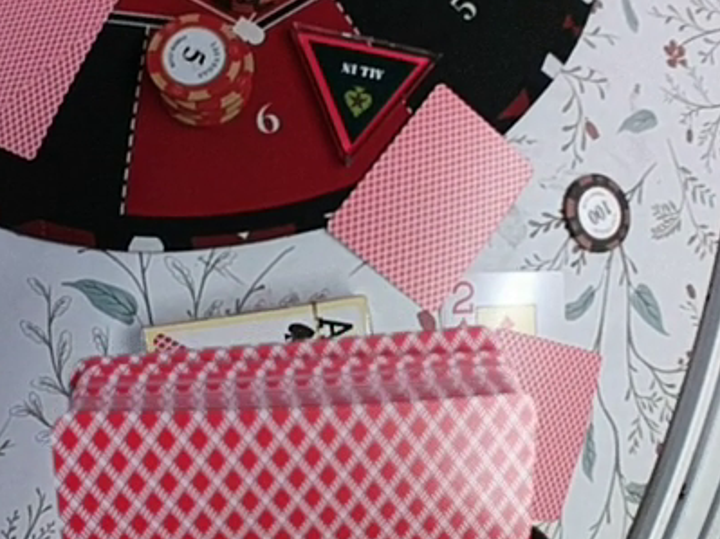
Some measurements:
Q1. Please tell me the depth of pixel (419, 529) as seen from the camera. Measure in centimetres.
A1. 7.4cm

Q2. depth from camera for the deck @ (298, 530)
Measure in centimetres. Write "None" for anything that's not in the picture.
A2. 7.0cm

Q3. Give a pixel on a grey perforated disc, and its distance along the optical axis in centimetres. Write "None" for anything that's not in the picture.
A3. None

